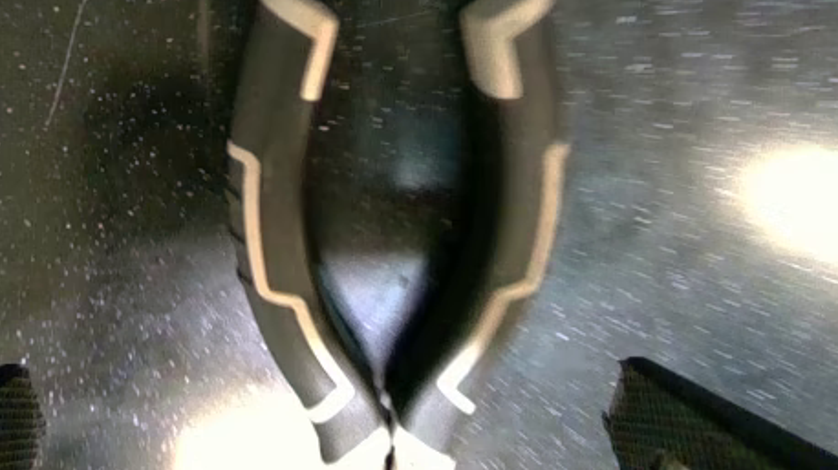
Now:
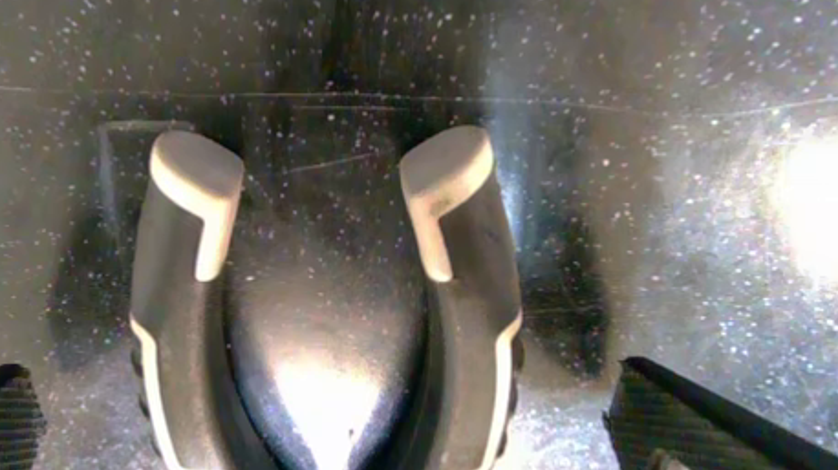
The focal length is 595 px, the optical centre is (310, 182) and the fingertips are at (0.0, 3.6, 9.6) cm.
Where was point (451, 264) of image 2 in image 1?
[519, 80]
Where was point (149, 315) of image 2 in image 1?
[254, 137]
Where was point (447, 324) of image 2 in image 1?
[507, 142]
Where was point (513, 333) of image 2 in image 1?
[561, 153]
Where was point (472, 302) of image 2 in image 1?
[532, 118]
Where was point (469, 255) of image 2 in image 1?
[530, 75]
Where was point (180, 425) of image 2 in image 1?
[273, 248]
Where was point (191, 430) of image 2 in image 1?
[283, 254]
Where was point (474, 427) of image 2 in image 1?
[527, 240]
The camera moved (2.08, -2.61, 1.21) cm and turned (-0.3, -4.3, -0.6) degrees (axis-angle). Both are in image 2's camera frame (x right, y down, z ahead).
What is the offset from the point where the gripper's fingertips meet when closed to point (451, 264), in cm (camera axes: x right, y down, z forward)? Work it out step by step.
In image 1: (519, 80)
Lens distortion: small
Without the rotation = (519, 80) rotated by (0.3, 4.3, 0.6) degrees = (572, 76)
Shift in y = 76 - 264 = -188 px
Pixels from centre = 76 - 182 = -106 px
Depth = (focal length · move down - pixels from centre · move ahead) / shift = (595 · (-2.61) - (-106) · 1.21) / (-188) = (-1552.95 - (-128.26)) / (-188) = -1424.69 / (-188) = 7.6 cm
Right of the camera = (x - centre x) · depth / focal length = (451 - 310) · 7.6 / 595 = 1.8 cm
Down from the camera = (y - centre y) · depth / focal length = (264 - 182) · 7.6 / 595 = 1.0 cm
From the fingertips = (right, down, depth) - fingertips = (1.8, 1.0, 7.6) - (0.0, 3.6, 9.6) = (1.8, -2.6, -2.0) cm
Is that point where the fingertips would close? no
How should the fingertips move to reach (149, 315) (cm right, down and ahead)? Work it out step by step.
In image 1: (254, 137)
Lens distortion: small
Without the rotation = (254, 137) rotated by (0.3, 4.3, 0.6) degrees = (299, 134)
Shift in y = 134 - 315 = -181 px
Pixels from centre = 134 - 182 = -48 px
Depth = (focal length · move down - pixels from centre · move ahead) / shift = (595 · (-2.61) - (-48) · 1.21) / (-181) = (-1552.95 - (-58.08)) / (-181) = -1494.87 / (-181) = 8.3 cm
Right of the camera = (x - centre x) · depth / focal length = (149 - 310) · 8.3 / 595 = -2.2 cm
Down from the camera = (y - centre y) · depth / focal length = (315 - 182) · 8.3 / 595 = 1.9 cm
From the fingertips = (right, down, depth) - fingertips = (-2.2, 1.9, 8.3) - (0.0, 3.6, 9.6) = (-2.2, -1.7, -1.3) cm
Is that point where the fingertips would close? no
